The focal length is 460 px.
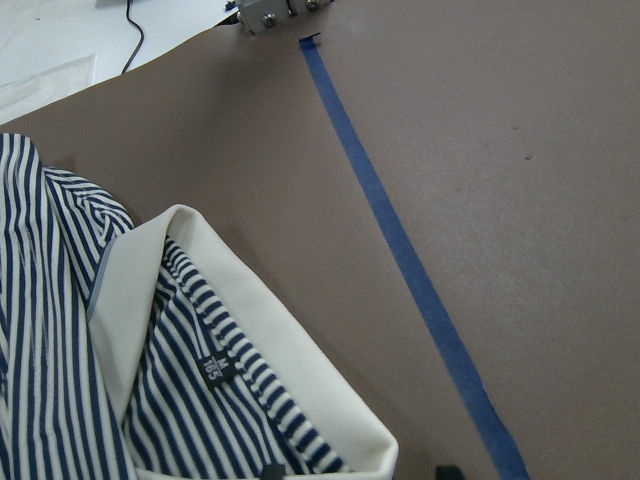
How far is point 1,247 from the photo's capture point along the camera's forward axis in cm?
26.2

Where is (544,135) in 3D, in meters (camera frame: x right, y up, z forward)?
(0.111, 0.051, 0.229)

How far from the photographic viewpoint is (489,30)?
0.28 m

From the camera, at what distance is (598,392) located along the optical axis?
0.16 m

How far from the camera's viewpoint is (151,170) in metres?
0.29

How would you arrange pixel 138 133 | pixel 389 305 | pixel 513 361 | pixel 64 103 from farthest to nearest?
pixel 64 103 → pixel 138 133 → pixel 389 305 → pixel 513 361

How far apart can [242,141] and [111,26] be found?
0.51 metres

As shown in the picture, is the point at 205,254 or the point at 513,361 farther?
the point at 205,254

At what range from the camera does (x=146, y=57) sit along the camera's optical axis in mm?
588

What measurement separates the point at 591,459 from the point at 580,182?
11.8 centimetres

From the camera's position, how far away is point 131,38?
0.62m

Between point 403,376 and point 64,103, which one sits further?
point 64,103

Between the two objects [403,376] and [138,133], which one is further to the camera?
[138,133]

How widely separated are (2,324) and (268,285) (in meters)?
0.14

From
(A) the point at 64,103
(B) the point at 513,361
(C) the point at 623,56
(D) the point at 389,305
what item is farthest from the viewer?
(A) the point at 64,103

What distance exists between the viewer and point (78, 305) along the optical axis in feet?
0.75

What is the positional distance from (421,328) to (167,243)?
132 mm

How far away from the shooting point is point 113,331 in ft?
0.72

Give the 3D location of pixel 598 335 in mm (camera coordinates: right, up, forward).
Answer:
(104, -36, 173)

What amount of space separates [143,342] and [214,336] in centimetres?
3.9

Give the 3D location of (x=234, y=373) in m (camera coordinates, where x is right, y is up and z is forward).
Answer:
(-0.035, -0.055, 0.189)

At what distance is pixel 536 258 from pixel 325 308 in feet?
0.30

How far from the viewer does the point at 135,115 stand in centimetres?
32.5
